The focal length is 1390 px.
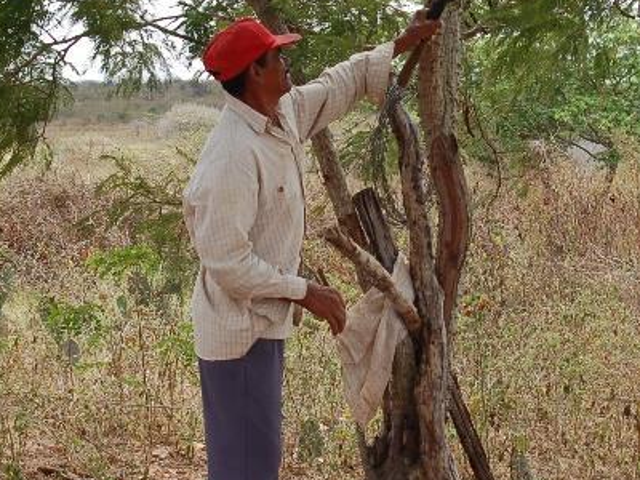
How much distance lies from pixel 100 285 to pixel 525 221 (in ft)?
11.1

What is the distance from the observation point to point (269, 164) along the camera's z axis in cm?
390

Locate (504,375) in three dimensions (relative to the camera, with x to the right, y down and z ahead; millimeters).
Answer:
(878, 642, 6576)

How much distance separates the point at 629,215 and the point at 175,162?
1014 cm

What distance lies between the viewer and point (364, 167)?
494 cm

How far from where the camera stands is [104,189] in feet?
18.5

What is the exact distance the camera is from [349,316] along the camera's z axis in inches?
172

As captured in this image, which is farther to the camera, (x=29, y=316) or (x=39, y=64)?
(x=29, y=316)

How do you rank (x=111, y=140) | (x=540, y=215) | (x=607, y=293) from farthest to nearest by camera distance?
1. (x=111, y=140)
2. (x=540, y=215)
3. (x=607, y=293)

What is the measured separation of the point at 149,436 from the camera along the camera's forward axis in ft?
20.5

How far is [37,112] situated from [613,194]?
704 centimetres

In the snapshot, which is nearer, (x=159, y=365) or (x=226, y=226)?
(x=226, y=226)

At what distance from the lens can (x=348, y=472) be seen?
5.96 meters

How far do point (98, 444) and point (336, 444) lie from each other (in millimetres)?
1049

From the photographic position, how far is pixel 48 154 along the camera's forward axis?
5.36 m

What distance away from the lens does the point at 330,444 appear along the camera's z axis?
20.4ft

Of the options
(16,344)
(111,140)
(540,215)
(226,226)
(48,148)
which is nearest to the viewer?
(226,226)

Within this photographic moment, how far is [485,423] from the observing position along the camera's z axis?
20.3 ft

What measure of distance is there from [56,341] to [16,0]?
2849mm

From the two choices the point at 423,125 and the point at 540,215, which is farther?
the point at 540,215

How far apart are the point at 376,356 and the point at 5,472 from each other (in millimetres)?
2124

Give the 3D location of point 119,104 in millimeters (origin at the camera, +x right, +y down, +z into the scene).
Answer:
(-6712, -4529, 46772)

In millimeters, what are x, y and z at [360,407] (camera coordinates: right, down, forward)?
(127, 516, 4297)
